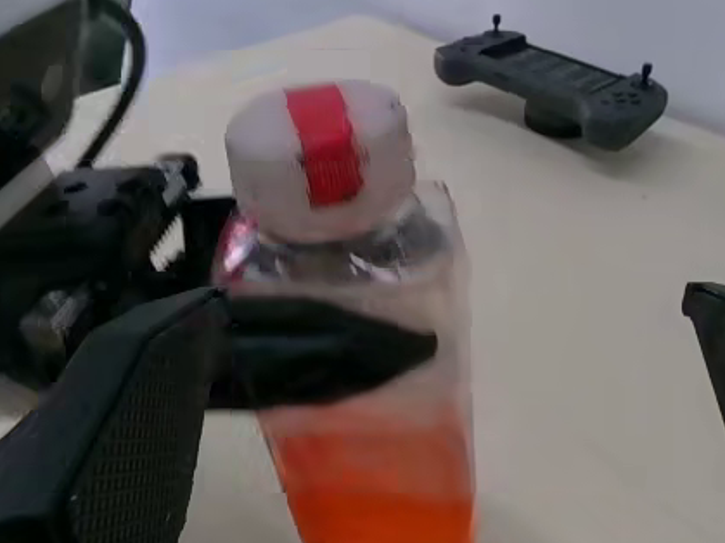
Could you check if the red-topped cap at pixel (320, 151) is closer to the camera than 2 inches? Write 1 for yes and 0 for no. 0
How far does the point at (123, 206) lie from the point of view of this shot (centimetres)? That's 19.1 centimetres.
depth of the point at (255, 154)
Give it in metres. Maybe 0.127 metres.
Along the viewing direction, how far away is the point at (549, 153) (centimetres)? I'd say 57.7 centimetres.
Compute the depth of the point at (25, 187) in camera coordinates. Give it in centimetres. Roughly 18.6 centimetres from the viewpoint.
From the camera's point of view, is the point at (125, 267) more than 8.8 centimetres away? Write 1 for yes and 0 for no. 1
